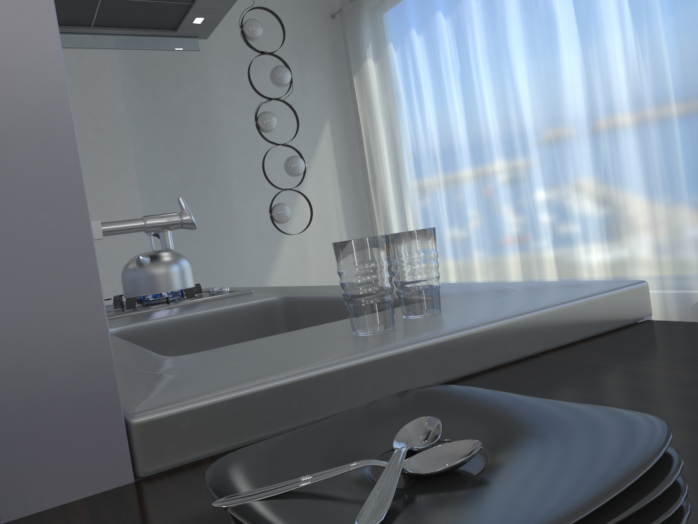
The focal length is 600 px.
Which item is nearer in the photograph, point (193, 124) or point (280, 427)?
point (280, 427)

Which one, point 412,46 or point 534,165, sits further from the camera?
point 412,46

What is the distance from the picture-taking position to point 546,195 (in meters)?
3.65

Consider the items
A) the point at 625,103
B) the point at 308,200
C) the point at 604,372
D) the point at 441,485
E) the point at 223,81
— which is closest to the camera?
the point at 441,485

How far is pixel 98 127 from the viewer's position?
146 inches

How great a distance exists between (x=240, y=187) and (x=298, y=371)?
4583 millimetres

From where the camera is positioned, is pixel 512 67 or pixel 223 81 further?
pixel 223 81

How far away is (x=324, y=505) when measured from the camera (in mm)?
310

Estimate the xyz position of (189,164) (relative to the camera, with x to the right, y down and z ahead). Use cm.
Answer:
(-128, -78, 484)

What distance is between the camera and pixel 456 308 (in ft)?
2.83

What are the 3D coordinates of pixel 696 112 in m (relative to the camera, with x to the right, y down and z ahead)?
(1.63, -0.70, 2.84)

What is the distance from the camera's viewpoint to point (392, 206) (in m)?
5.20

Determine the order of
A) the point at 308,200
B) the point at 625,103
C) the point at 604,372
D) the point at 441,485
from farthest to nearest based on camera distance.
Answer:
the point at 308,200 → the point at 625,103 → the point at 604,372 → the point at 441,485

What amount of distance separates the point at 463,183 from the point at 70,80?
105 inches

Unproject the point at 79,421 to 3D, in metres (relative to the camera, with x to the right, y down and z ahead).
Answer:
(-0.22, 0.13, 0.50)

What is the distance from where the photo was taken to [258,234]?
510 cm

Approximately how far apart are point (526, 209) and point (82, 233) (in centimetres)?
365

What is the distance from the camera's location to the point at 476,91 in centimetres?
413

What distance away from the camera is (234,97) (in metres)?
5.05

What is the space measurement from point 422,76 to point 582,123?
1.52 m

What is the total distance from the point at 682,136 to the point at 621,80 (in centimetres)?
44

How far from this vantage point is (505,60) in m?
3.85

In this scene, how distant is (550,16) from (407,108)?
1.42 m
